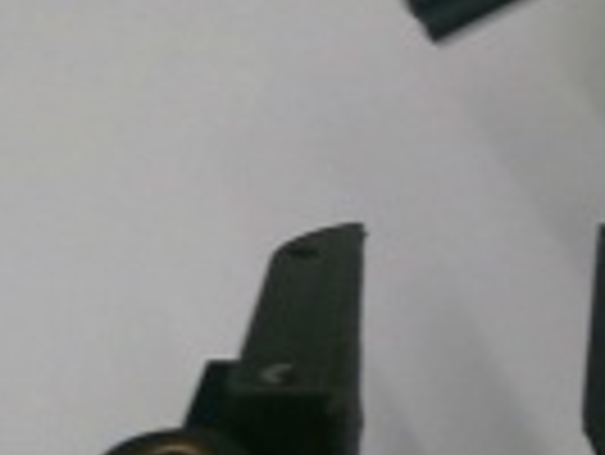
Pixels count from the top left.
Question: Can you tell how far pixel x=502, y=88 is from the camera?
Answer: 17.8 cm.

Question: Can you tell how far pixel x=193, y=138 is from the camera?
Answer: 18.7 cm.

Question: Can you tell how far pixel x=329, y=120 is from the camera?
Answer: 18.2 cm.

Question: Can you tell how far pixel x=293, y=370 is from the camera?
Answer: 7.4 cm.

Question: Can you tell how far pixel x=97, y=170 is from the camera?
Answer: 18.8 cm.

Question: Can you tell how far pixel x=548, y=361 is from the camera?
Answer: 14.9 cm.

